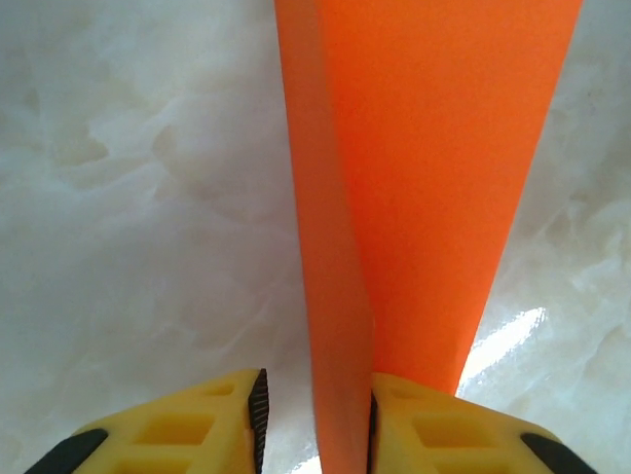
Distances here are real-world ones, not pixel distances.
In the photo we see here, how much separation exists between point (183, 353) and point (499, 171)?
0.104 meters

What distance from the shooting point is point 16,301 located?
0.352 feet

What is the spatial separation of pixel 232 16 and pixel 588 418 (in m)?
0.161

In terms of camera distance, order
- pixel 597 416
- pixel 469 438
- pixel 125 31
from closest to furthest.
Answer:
pixel 469 438
pixel 125 31
pixel 597 416

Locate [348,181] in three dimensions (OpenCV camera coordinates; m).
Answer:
(0.009, -0.015, 0.112)

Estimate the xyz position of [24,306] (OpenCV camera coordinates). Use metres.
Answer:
(-0.079, 0.019, 0.107)

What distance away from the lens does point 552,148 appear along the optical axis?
0.121 meters

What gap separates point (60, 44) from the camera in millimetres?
105

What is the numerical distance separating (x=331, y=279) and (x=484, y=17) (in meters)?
0.084

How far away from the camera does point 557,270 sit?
123mm

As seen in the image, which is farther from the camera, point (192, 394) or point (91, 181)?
point (91, 181)

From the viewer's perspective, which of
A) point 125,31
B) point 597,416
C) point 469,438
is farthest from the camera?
point 597,416

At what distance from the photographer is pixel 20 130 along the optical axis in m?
0.105

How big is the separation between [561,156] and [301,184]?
0.079 m

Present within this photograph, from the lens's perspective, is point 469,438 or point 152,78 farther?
point 152,78

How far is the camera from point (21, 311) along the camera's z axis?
0.107m

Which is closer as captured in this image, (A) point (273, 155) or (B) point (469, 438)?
(B) point (469, 438)

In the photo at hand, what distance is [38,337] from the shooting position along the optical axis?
0.355 feet

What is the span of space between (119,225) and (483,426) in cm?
9.8

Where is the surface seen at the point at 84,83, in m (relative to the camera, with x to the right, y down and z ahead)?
(-0.061, -0.041, 0.106)

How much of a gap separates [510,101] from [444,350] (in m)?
0.074

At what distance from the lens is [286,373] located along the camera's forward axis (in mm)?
116

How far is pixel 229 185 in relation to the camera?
0.111 metres
